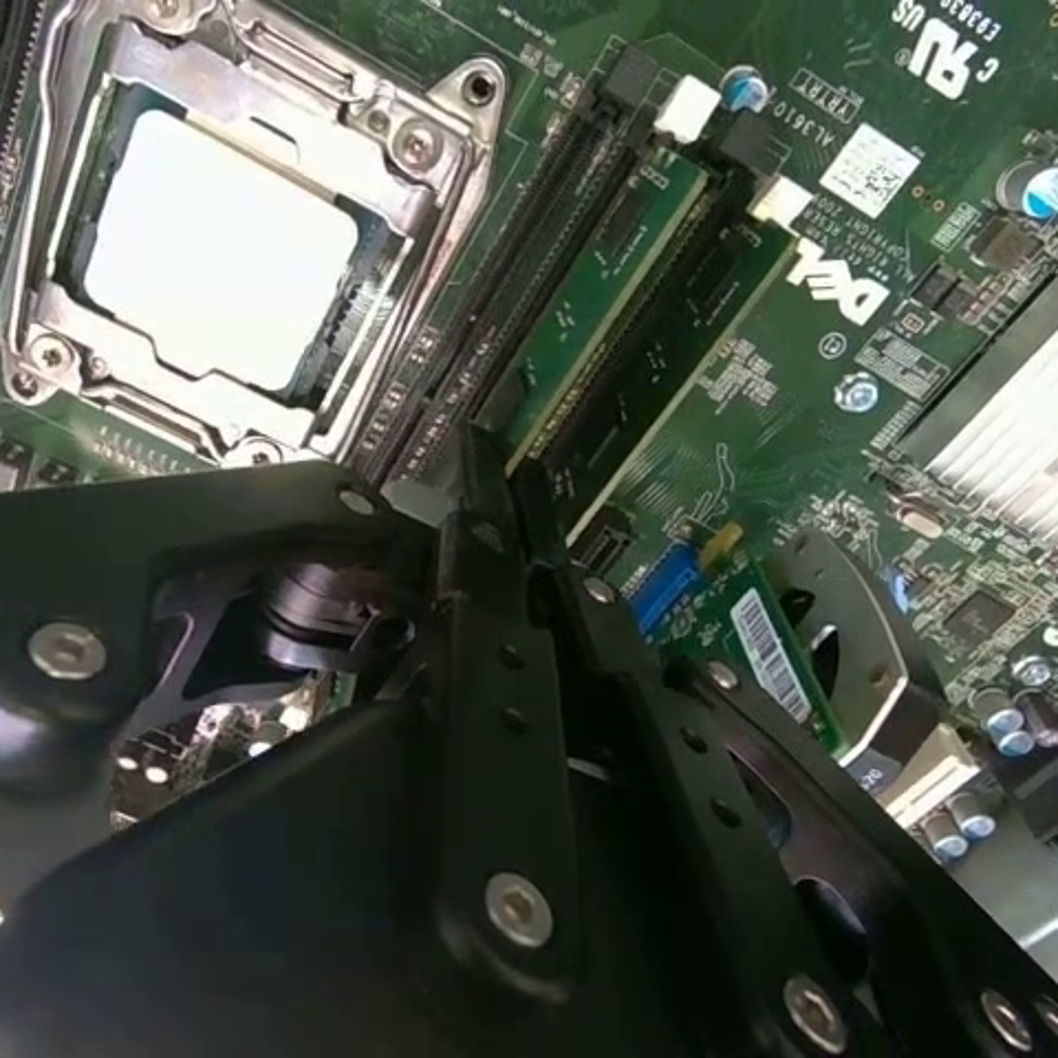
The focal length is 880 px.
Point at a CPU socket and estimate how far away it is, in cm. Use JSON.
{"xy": [254, 208], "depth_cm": 15.5}
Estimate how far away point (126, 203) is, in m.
0.16
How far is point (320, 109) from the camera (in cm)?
14.7
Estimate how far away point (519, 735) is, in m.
0.08
